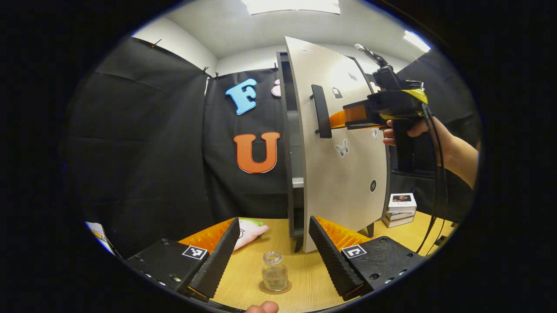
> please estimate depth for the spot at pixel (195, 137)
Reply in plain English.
Depth: 81.4 cm.
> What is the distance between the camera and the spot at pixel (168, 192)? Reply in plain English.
The spot at pixel (168, 192) sits about 59.6 cm away.
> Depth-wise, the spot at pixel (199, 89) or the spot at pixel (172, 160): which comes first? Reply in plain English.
Looks like the spot at pixel (172, 160).
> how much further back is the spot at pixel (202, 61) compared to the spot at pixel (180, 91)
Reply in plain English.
It's 55.9 cm deeper.
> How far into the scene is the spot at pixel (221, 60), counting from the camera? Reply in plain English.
146.5 cm from the camera.
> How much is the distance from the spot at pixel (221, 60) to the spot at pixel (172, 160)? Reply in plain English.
184.8 cm
